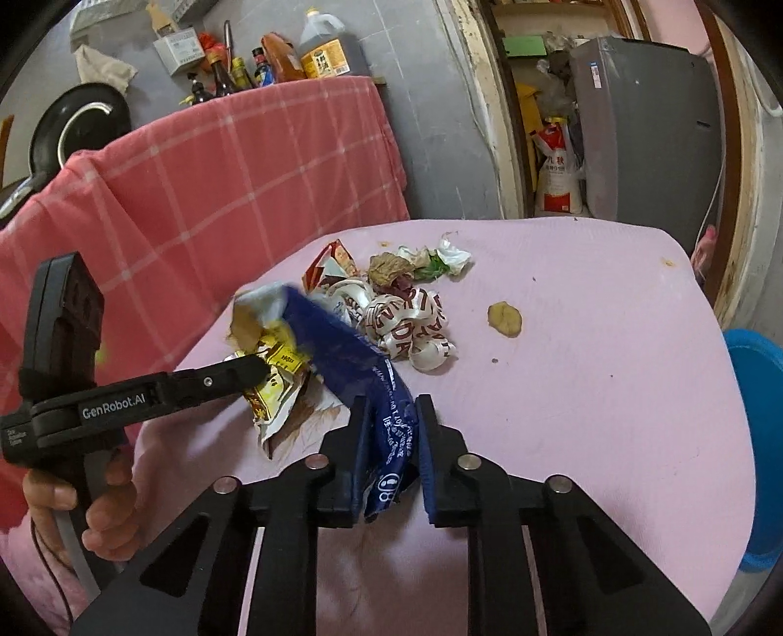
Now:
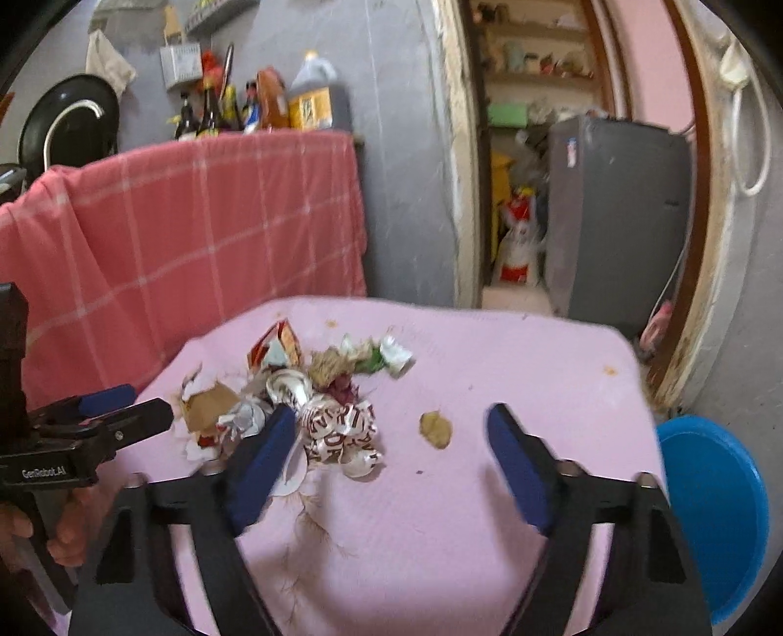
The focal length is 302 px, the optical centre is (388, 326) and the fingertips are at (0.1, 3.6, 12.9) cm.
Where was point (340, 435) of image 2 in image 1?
[408, 323]
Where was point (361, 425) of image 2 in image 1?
[430, 308]
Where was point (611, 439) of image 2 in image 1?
[683, 327]
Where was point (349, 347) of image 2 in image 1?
[406, 255]
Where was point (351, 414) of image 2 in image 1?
[418, 296]
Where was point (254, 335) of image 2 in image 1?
[307, 264]
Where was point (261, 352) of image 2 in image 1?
[316, 273]
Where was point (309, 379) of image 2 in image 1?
[369, 283]
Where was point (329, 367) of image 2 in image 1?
[388, 267]
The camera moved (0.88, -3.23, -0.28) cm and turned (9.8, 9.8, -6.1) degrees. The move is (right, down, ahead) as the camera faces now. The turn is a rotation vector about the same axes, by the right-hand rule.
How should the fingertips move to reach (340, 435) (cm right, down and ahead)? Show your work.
Same point in image 1: (408, 323)
Lens distortion: too large to triangulate
Depth by eye: about 14.8 cm
Right of the camera: about -2.5 cm
Down from the camera: about 5.7 cm
Offset = (right, down, depth) - fingertips = (-2.5, 5.7, 14.8) - (0.1, 3.6, 12.9) = (-2.6, 2.1, 1.9) cm
Is that point where the fingertips would close? no
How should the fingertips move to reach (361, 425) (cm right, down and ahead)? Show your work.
Same point in image 1: (430, 308)
Lens distortion: small
Corrected for the turn = (430, 308) rotated by (-9.8, -9.8, 6.1) degrees = (377, 362)
Parallax in y = 362 - 425 = -63 px
Pixels from centre = 362 - 326 = 36 px
Depth = (focal length * move down - pixels from centre * move ahead) / parallax = (302 * (-3.23) - 36 * (-0.28)) / (-63) = (-975.46 - (-10.08)) / (-63) = -965.38 / (-63) = 15.3 cm
Right of the camera: about -1.4 cm
Down from the camera: about 5.2 cm
Offset = (right, down, depth) - fingertips = (-1.4, 5.2, 15.3) - (0.1, 3.6, 12.9) = (-1.5, 1.6, 2.4) cm
Is that point where the fingertips would close? no
